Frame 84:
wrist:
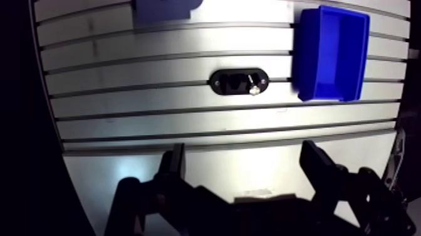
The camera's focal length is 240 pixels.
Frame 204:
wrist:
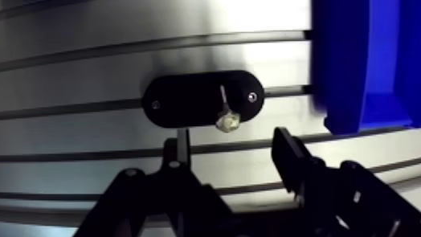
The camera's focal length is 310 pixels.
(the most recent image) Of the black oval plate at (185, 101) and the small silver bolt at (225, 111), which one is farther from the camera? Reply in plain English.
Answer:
Of the small silver bolt at (225, 111) and the black oval plate at (185, 101), the more distant from the viewpoint is the black oval plate.
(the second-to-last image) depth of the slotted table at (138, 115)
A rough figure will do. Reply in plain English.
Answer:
From the lens, the slotted table at (138, 115) is about 0.44m away.
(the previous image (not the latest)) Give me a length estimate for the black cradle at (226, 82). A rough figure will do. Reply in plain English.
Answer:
The span of the black cradle at (226, 82) along its longest direction is 0.11m.
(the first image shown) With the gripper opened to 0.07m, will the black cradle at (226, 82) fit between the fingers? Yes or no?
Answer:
yes
